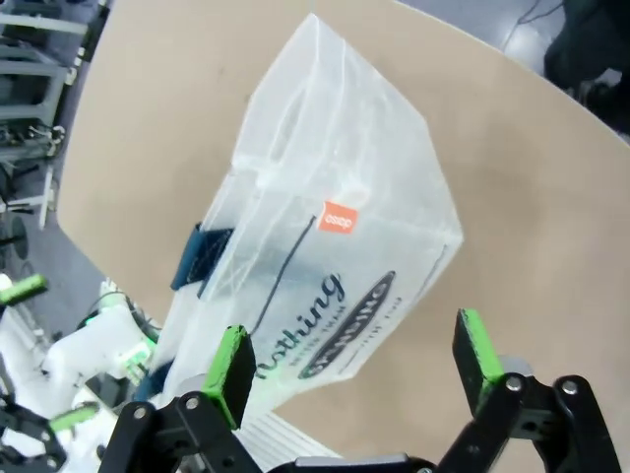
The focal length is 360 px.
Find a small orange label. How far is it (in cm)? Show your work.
Location: (338, 219)
Edge pixels: (334, 232), (342, 206)
Apparent span = sqrt((342 - 334)^2 + (232 - 206)^2) = 27 px
Actual span: about 1.7 cm
Distance from the camera = focal length * actual span / apparent span = 360 * 1.7 / 27 = 22.7 cm
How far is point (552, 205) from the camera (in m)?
0.34
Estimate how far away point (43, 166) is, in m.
2.02
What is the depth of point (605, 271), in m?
0.33
